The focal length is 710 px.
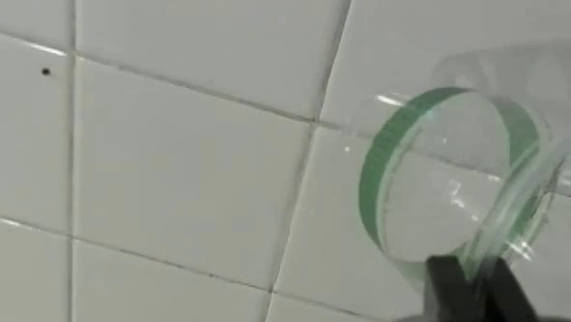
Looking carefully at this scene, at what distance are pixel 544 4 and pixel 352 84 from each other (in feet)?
0.277

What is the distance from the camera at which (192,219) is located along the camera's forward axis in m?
0.369

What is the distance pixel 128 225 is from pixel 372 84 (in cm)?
15.6

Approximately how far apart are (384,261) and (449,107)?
9.4 centimetres

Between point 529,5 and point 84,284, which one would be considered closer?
point 529,5

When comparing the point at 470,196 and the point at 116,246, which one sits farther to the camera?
the point at 116,246

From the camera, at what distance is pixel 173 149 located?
34.8 cm

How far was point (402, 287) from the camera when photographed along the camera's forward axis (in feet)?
1.200

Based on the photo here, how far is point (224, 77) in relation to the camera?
32.1 centimetres

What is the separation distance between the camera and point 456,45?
29.1 cm

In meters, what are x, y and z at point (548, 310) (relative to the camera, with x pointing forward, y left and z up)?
(0.342, -0.132, -0.075)

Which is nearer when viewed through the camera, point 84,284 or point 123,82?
point 123,82

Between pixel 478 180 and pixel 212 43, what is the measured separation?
5.24 inches

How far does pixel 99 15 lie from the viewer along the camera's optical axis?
0.318 meters

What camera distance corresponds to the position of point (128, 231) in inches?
15.05

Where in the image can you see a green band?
(385, 177)

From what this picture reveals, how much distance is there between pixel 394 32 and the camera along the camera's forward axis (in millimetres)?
293

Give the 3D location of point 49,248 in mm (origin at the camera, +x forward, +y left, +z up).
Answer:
(401, 130, -49)
